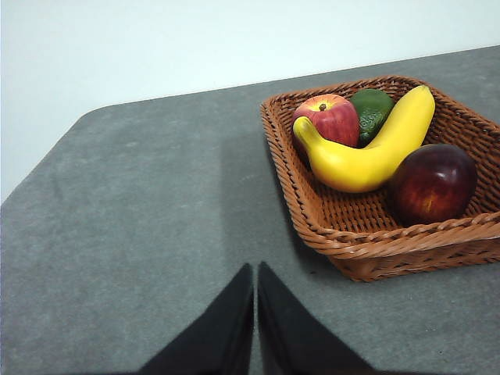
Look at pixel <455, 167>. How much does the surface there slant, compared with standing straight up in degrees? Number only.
53
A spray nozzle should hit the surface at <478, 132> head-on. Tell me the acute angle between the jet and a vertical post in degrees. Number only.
68
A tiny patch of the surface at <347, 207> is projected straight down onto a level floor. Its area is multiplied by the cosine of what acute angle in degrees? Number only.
2
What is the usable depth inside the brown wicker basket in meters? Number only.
0.053
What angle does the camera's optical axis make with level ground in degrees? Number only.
32
